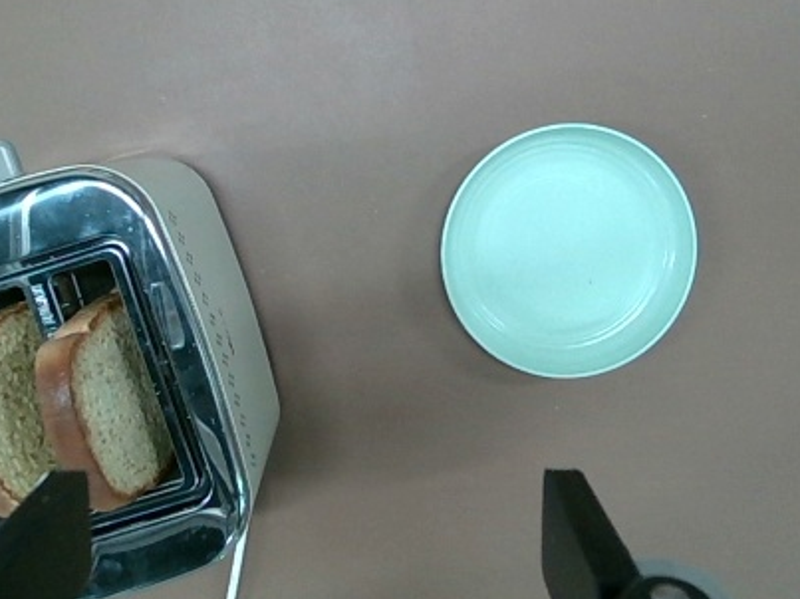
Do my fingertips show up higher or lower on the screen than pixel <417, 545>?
higher
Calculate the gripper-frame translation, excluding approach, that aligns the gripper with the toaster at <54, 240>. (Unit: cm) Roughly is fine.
16 left and 1 up
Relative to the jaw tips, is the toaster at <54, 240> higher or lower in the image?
higher
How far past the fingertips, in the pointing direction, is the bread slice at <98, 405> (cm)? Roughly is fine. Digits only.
24
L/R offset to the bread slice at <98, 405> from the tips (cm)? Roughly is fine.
13 left
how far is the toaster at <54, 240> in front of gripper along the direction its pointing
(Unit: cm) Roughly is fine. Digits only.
26
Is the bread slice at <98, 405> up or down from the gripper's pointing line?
down
